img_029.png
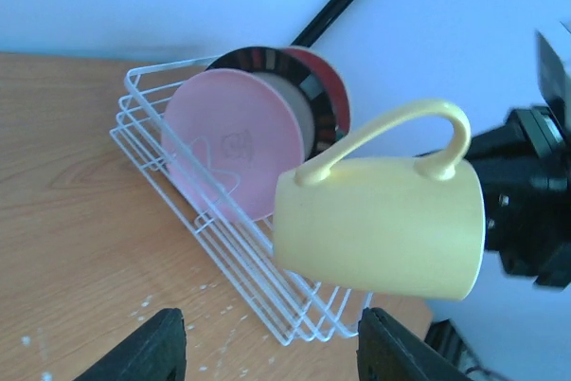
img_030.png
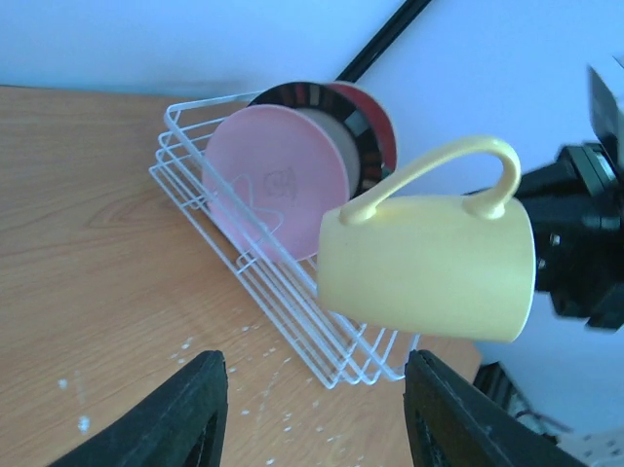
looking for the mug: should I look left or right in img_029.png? right
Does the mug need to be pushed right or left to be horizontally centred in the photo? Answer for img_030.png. left
